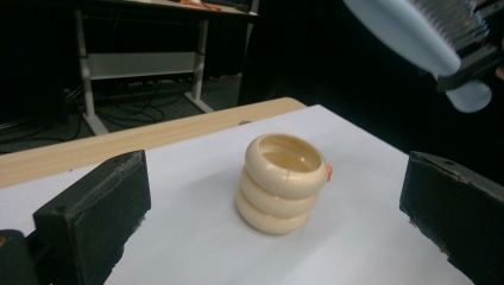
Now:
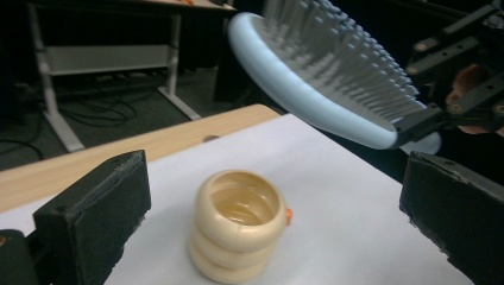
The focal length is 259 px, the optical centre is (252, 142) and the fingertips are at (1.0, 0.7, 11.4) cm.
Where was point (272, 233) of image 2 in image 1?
[315, 182]
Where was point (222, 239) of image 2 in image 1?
[272, 184]
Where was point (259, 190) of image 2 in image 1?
[301, 152]
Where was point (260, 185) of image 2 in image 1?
[302, 149]
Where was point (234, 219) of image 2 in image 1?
[283, 167]
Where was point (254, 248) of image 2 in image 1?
[300, 196]
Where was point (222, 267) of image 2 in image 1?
[269, 216]
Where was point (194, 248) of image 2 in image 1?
[242, 202]
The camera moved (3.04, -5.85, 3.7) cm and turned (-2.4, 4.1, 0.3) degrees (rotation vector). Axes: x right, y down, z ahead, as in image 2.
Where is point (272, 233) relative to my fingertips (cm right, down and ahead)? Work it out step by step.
Same point in image 1: (315, 182)
Lens distortion: small
With the camera's turn undone = (315, 182) rotated by (2.4, -4.1, -0.3) degrees = (296, 170)
Disparity in y = 170 - 233 = -63 px
Pixels from centre = 170 - 142 = 28 px
Depth = (focal length * move down - pixels from centre * move ahead) / disparity = (259 * (-5.85) - 28 * 3.7) / (-63) = (-1515.15 - 103.6) / (-63) = -1618.75 / (-63) = 25.7 cm
Right of the camera = (x - centre x) * depth / focal length = (272 - 252) * 25.7 / 259 = 2.0 cm
Down from the camera = (y - centre y) * depth / focal length = (233 - 142) * 25.7 / 259 = 9.0 cm
Offset = (right, down, depth) - fingertips = (2.0, 9.0, 25.7) - (1.0, 0.7, 11.4) = (1.0, 8.3, 14.3) cm
Between the fingers? no
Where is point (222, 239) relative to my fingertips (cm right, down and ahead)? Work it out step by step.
Same point in image 1: (272, 184)
Lens distortion: small
With the camera's turn undone = (272, 184) rotated by (2.4, -4.1, -0.3) degrees = (254, 173)
Disparity in y = 173 - 239 = -66 px
Pixels from centre = 173 - 142 = 31 px
Depth = (focal length * move down - pixels from centre * move ahead) / disparity = (259 * (-5.85) - 31 * 3.7) / (-66) = (-1515.15 - 114.7) / (-66) = -1629.85 / (-66) = 24.7 cm
Right of the camera = (x - centre x) * depth / focal length = (222 - 252) * 24.7 / 259 = -2.9 cm
Down from the camera = (y - centre y) * depth / focal length = (239 - 142) * 24.7 / 259 = 9.3 cm
Offset = (right, down, depth) - fingertips = (-2.9, 9.3, 24.7) - (1.0, 0.7, 11.4) = (-3.9, 8.6, 13.3) cm
Between the fingers? no
